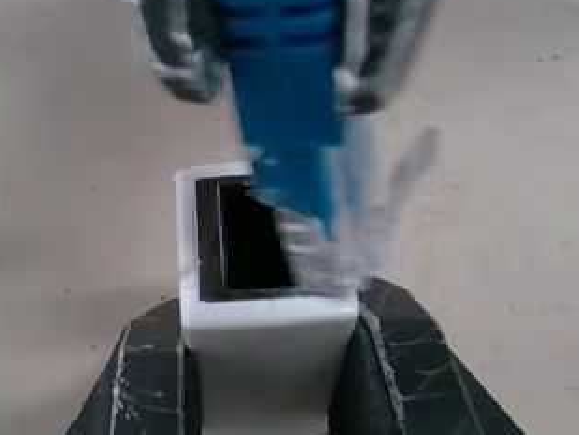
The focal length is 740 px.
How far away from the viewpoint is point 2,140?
13.3cm

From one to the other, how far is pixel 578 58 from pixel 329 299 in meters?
0.082

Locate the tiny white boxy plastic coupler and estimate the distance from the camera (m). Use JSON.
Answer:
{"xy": [253, 353], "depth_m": 0.080}

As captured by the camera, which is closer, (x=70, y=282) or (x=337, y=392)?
(x=337, y=392)

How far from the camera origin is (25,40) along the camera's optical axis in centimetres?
14.9

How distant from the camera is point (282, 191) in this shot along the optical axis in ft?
0.229

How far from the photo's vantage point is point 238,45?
0.208ft

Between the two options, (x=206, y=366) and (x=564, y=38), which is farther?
(x=564, y=38)

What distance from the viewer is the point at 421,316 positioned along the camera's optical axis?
0.261ft

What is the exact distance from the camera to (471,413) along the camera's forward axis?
68mm

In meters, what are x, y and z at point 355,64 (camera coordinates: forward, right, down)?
(0.064, 0.005, -0.013)

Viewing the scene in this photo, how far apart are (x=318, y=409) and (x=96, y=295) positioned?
42 millimetres

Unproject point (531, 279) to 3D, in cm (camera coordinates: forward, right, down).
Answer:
(11.3, 3.5, 0.9)

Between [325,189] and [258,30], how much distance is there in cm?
1.6

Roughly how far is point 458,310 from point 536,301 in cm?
1.2

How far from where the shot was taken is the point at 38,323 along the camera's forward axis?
11.1cm

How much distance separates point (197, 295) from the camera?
0.078m

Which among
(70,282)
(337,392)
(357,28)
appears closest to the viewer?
(357,28)
